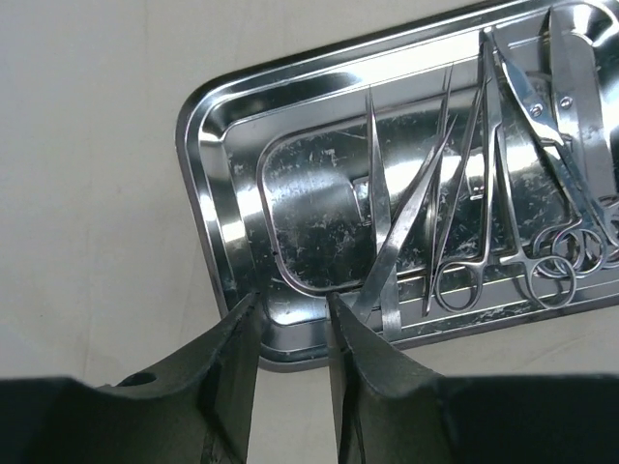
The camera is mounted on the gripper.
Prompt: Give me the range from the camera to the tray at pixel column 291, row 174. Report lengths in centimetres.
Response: Approximately 20.8 centimeters.

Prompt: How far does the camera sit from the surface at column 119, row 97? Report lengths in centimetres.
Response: I'd say 21.1 centimeters.

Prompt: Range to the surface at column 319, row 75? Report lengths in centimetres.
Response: It's 20.1 centimeters away.

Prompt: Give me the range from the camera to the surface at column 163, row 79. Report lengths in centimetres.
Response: It's roughly 20.9 centimeters from the lens.

